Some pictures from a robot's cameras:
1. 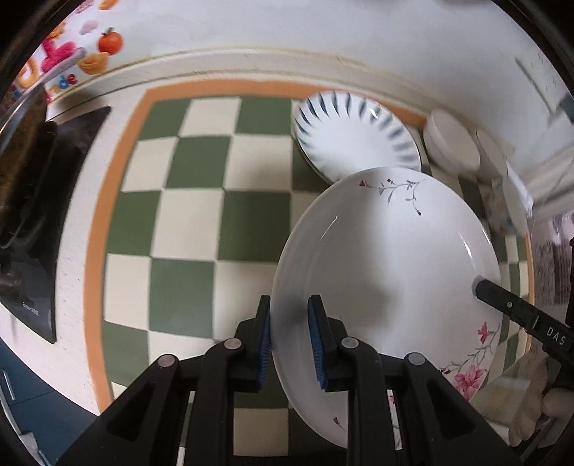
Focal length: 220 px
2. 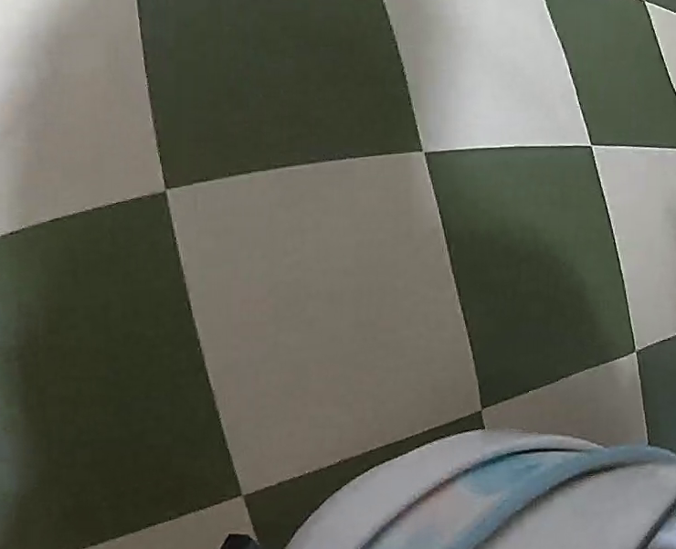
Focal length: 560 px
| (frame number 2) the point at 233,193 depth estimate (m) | 0.130 |
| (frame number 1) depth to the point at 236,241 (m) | 0.223 |
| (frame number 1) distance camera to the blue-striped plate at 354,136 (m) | 0.273 |
